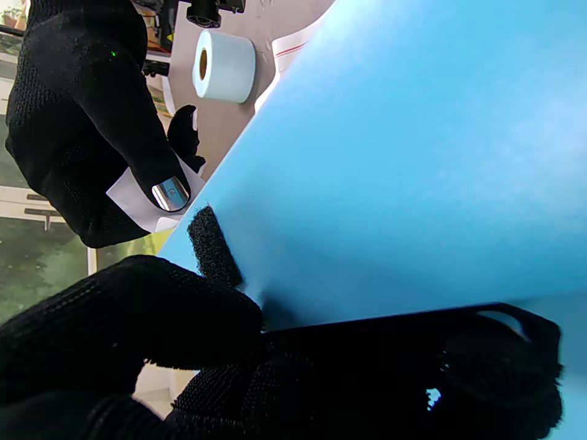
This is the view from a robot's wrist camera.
[INFO] the point at (126,104) distance from viewpoint: 0.137 metres
[INFO] sensor-to-point at (471,334) distance: 0.068 metres
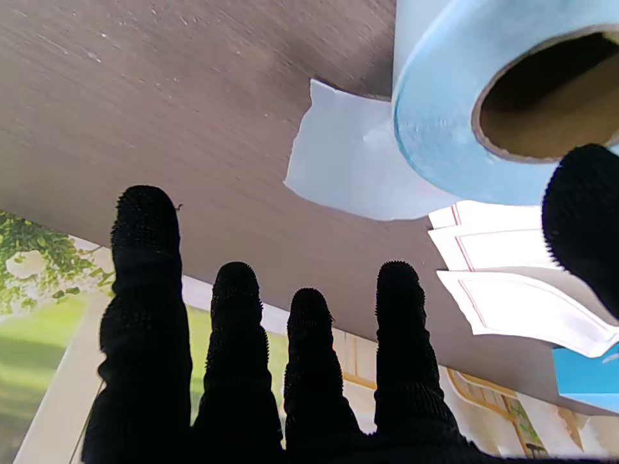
[INFO] the point at (68,76) distance from viewpoint: 0.180 metres
[INFO] sensor-to-point at (294,278) distance: 0.383 metres
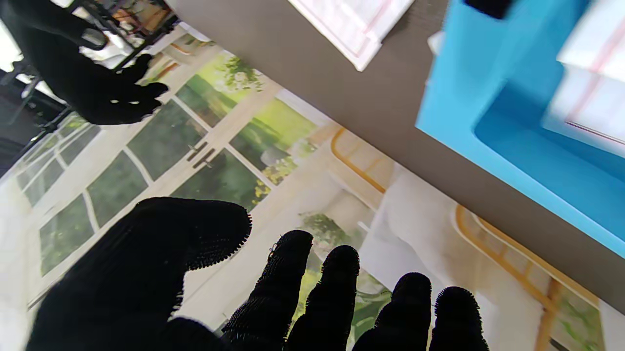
[INFO] the point at (68,180) distance from viewpoint: 0.790 metres
[INFO] sensor-to-point at (176,155) distance: 0.699 metres
